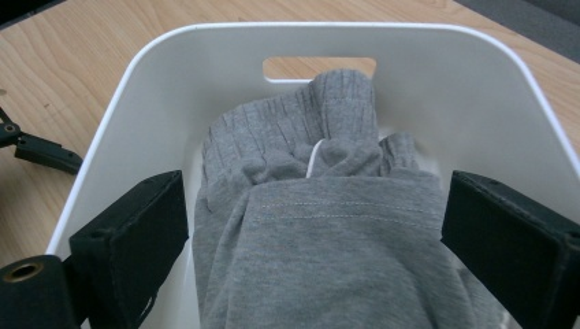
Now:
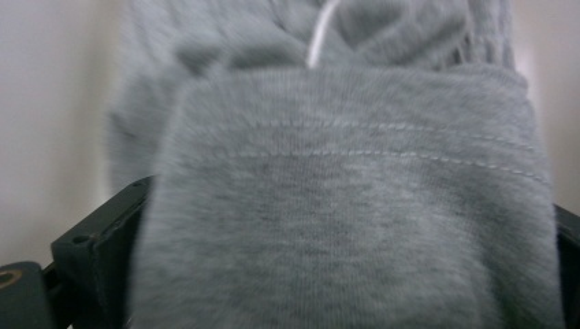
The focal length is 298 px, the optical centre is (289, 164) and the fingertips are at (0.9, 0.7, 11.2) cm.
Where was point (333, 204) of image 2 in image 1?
[322, 240]
